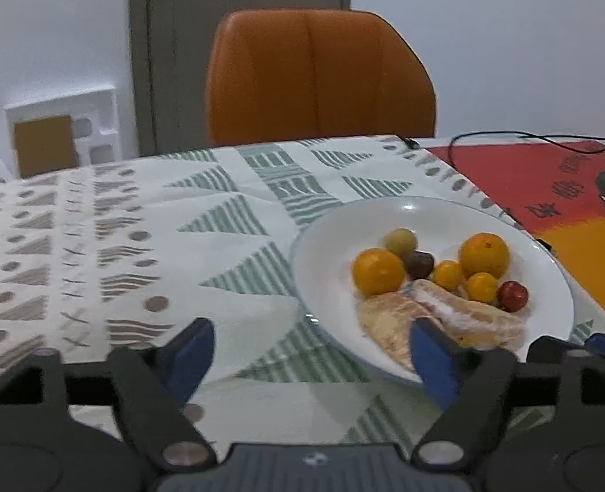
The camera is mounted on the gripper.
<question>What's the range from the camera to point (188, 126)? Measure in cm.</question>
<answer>About 166.5 cm from the camera.</answer>
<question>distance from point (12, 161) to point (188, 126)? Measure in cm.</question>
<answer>About 75.3 cm apart.</answer>
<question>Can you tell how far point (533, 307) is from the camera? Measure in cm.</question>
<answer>It's roughly 29.3 cm from the lens.</answer>
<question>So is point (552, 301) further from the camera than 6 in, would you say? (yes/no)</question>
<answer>yes</answer>
